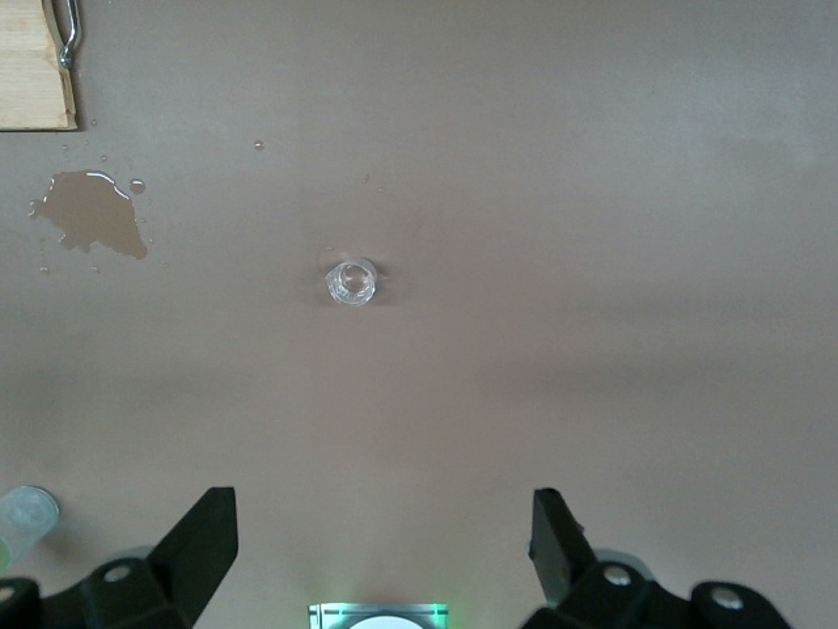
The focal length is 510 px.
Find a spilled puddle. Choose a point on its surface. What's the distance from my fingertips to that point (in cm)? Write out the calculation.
Where the fingertips would meet: pixel (388, 501), depth: about 16.4 cm
Spilled puddle: pixel (85, 203), depth: about 57.1 cm
Forward = object depth - fingertip depth = 57.1 - 16.4 = 40.7 cm
Right of the fingertips: about -37.2 cm
Down from the fingertips: about -18.8 cm
Straight-line distance = sqrt(forward^2 + right^2 + down^2) = sqrt(40.7^2 + (-37.2)^2 + (-18.8)^2) = 58.3 cm
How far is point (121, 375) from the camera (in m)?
0.624
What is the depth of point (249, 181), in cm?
56.6
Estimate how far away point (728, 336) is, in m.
0.618
